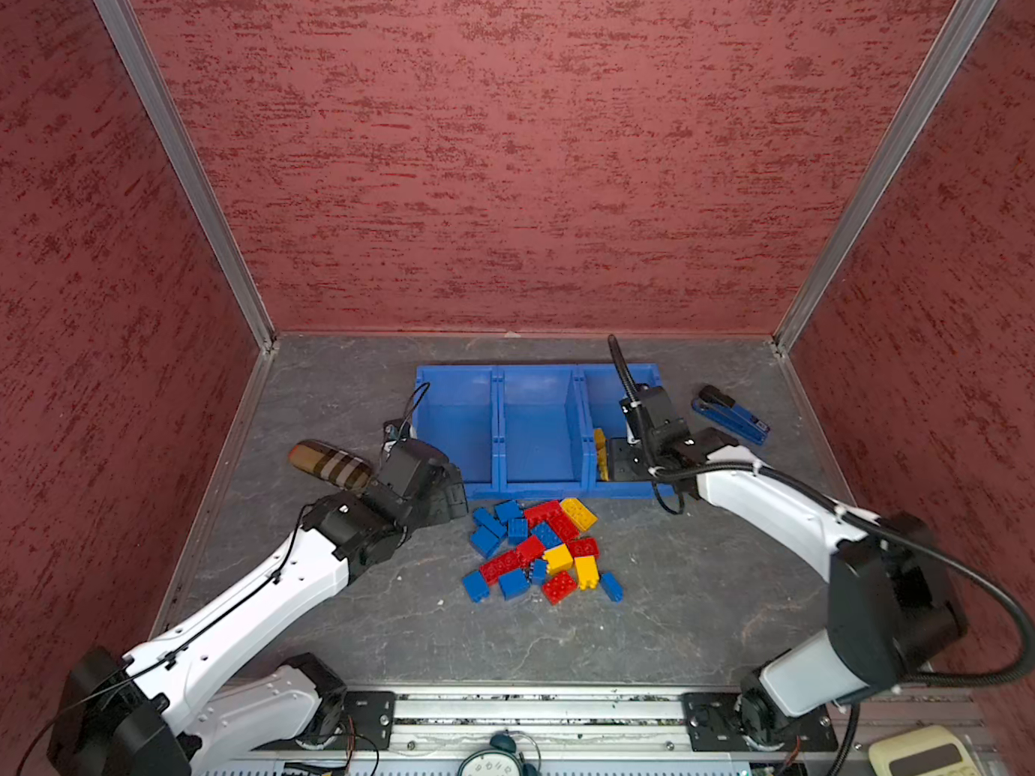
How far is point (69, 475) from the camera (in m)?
0.71
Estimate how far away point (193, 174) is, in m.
0.95
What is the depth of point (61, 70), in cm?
69.2
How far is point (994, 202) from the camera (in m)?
0.74
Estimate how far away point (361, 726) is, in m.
0.75
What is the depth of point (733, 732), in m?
0.74
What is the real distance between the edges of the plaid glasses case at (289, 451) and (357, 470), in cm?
14.0
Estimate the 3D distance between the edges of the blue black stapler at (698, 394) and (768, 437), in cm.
15.0
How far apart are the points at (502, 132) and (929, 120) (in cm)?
67.4
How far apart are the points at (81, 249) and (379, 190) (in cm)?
46.3
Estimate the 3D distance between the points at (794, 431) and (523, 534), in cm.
59.4
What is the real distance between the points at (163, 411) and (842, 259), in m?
1.28
